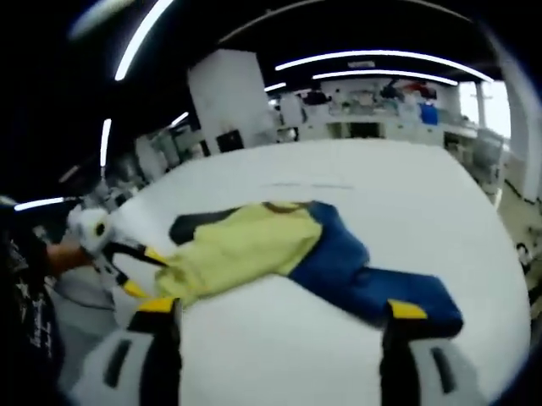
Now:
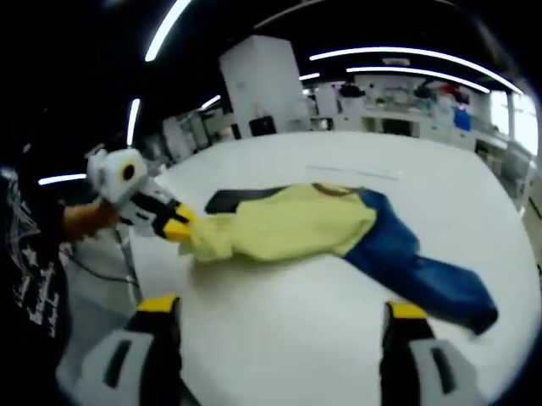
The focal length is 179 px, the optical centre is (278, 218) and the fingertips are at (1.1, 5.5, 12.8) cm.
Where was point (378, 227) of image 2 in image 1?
[323, 243]
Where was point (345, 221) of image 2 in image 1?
[289, 239]
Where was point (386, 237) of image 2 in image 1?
[329, 252]
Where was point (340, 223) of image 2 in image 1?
[284, 242]
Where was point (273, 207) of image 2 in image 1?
[227, 230]
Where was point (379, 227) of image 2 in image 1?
[324, 242]
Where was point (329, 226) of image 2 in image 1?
[275, 245]
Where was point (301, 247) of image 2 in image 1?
[250, 269]
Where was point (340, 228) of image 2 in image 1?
[284, 247]
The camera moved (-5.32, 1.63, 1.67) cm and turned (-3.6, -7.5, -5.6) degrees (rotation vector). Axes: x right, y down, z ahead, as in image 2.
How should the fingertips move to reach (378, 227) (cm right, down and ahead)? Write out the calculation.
Match in image 1: (323, 243)
Lens distortion: too large to triangulate
Depth ≈ 24.9 cm
Right of the camera ≈ 15.9 cm
Down from the camera ≈ 1.5 cm
From the fingertips = (right, down, depth) − fingertips = (15.9, 1.5, 24.9) − (1.1, 5.5, 12.8) = (14.8, -4.0, 12.1) cm
Is that point where the fingertips would close? no
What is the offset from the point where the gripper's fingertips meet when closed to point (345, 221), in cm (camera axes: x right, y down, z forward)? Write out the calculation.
Match in image 1: (289, 239)
Lens distortion: too large to triangulate
Depth ≈ 28.7 cm
Right of the camera ≈ 11.3 cm
Down from the camera ≈ 0.5 cm
From the fingertips = (right, down, depth) − fingertips = (11.3, 0.5, 28.7) − (1.1, 5.5, 12.8) = (10.2, -5.0, 15.9) cm
Is that point where the fingertips would close? no
